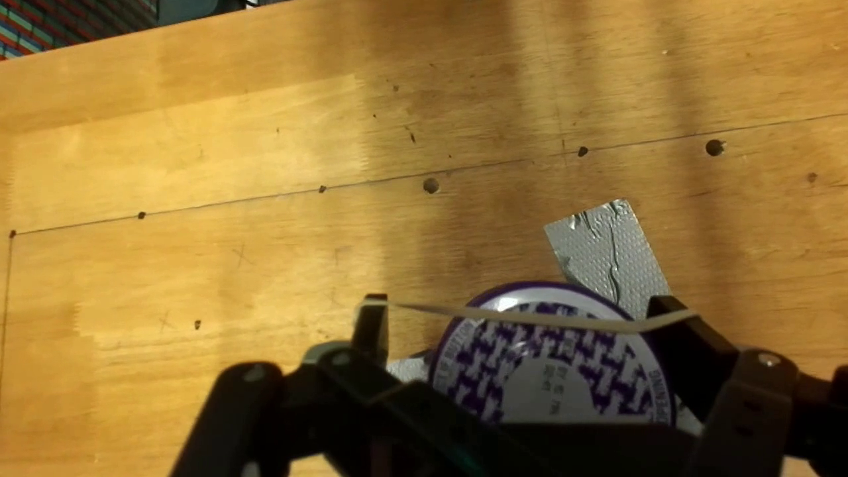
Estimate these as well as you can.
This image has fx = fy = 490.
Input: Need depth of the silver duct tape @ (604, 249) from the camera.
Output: 27 centimetres.
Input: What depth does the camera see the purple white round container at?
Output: 14 centimetres.
